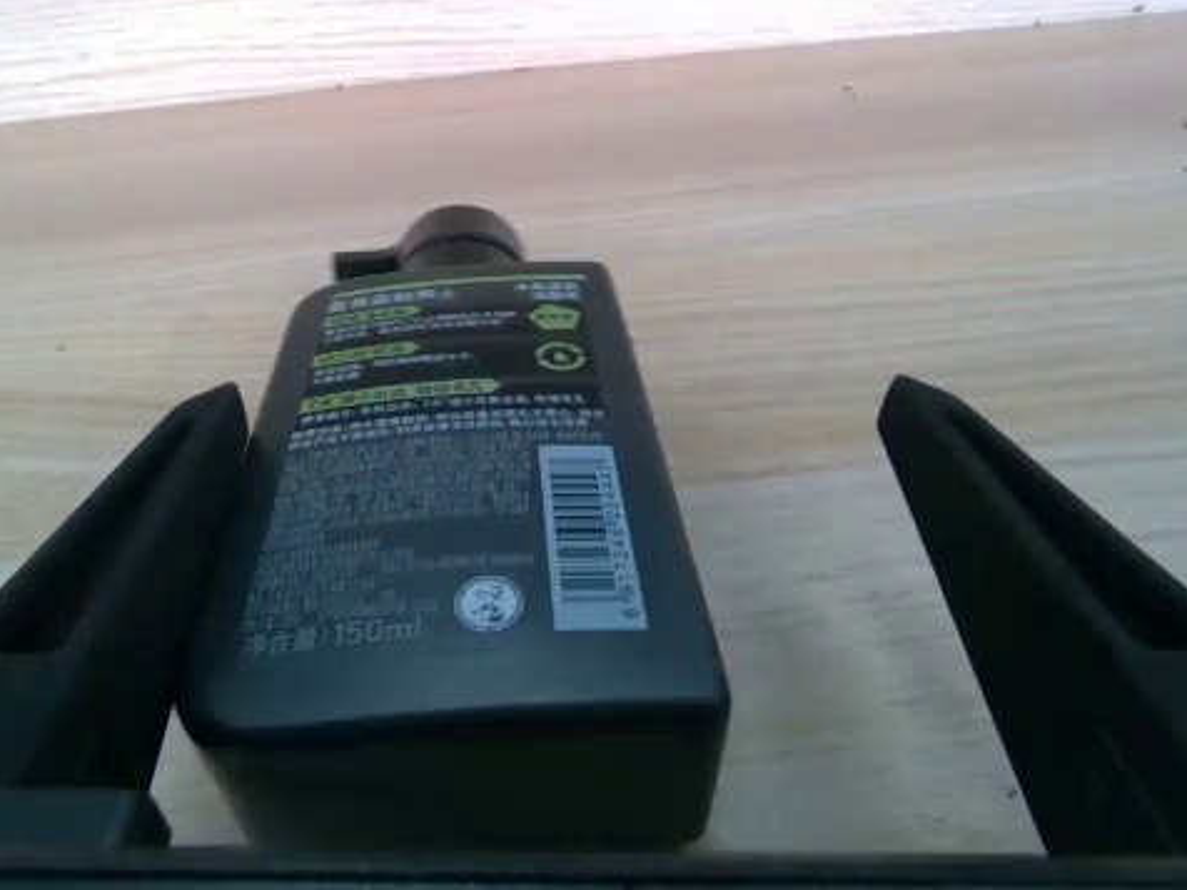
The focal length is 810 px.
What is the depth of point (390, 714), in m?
0.085
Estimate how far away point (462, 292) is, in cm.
14.6
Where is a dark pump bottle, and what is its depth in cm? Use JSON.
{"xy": [455, 689], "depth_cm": 8.6}
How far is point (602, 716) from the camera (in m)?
0.085
